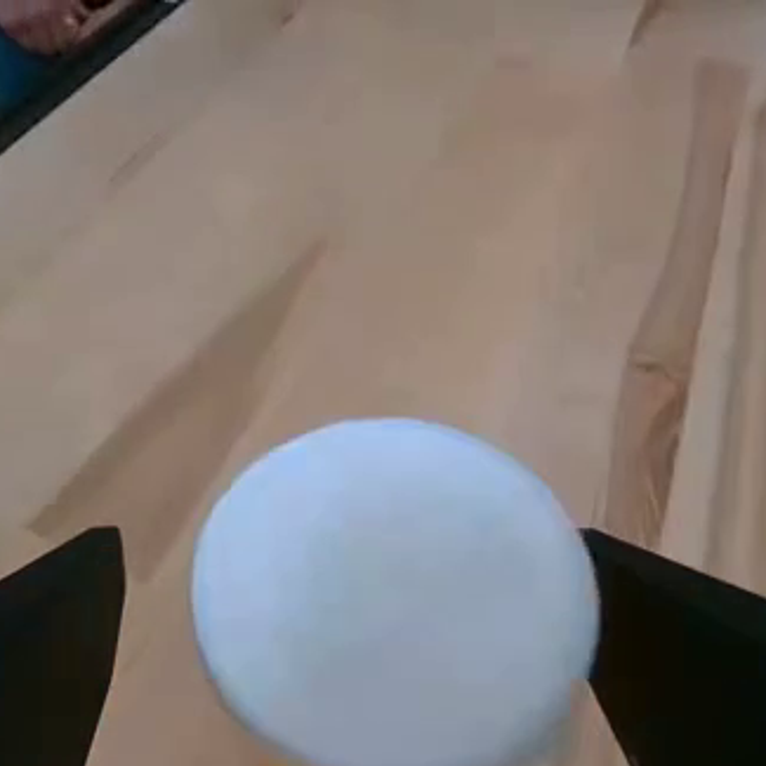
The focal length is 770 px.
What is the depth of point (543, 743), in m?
0.079
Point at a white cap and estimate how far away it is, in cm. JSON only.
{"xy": [397, 597], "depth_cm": 8.5}
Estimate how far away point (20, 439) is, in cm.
18.5
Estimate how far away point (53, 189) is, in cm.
24.9
